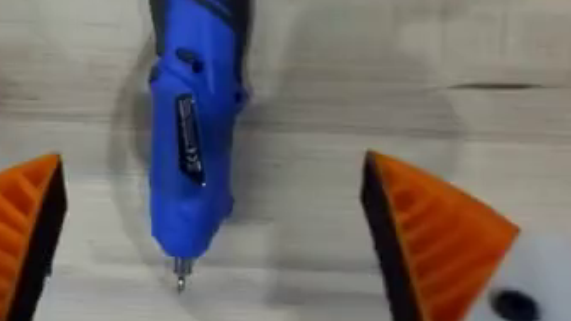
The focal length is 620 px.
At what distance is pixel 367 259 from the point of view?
0.40 meters

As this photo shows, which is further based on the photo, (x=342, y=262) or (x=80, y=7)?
(x=342, y=262)

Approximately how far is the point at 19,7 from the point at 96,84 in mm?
64

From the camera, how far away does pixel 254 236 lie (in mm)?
394

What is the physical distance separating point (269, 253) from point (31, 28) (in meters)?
0.20

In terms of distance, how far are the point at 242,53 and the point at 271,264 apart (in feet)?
0.45

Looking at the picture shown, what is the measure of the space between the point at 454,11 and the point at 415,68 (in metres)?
0.04

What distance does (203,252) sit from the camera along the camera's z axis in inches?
14.06

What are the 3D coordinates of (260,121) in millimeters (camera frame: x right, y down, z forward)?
(-16, -24, 379)

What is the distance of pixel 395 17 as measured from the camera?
0.38 m

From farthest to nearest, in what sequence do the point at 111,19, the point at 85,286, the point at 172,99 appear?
the point at 85,286, the point at 111,19, the point at 172,99

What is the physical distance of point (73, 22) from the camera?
355 millimetres

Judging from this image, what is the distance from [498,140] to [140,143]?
0.714 ft

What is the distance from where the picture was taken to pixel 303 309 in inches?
16.03

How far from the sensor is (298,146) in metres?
0.39

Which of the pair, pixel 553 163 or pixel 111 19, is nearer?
pixel 111 19

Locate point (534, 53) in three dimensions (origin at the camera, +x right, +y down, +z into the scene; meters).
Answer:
(0.145, -0.064, 0.389)

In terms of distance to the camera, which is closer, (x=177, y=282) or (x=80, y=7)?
(x=80, y=7)

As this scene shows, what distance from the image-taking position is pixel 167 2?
32.9 cm

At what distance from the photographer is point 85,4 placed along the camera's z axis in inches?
13.91

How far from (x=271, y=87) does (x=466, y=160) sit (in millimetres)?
127

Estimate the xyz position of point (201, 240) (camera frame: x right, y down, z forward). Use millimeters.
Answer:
(-48, 45, 351)

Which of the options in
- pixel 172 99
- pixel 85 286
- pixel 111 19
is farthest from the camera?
pixel 85 286
